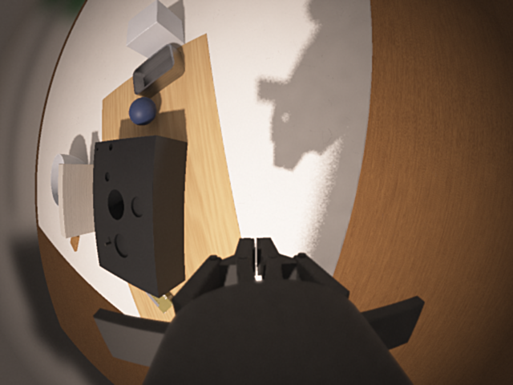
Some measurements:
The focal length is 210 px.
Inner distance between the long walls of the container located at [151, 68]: 5 centimeters
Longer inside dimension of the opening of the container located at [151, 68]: 8 centimeters
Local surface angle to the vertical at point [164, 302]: 89 degrees
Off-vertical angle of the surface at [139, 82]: 2 degrees
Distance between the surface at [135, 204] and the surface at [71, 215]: 18 centimeters
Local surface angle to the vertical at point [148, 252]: 90 degrees
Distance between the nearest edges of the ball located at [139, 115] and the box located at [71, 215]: 13 centimeters
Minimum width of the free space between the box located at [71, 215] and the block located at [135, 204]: 7 centimeters
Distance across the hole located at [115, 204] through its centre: 4 centimeters
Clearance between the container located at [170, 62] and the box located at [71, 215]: 16 centimeters
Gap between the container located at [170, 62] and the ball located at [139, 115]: 1 centimeter
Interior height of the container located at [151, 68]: 2 centimeters
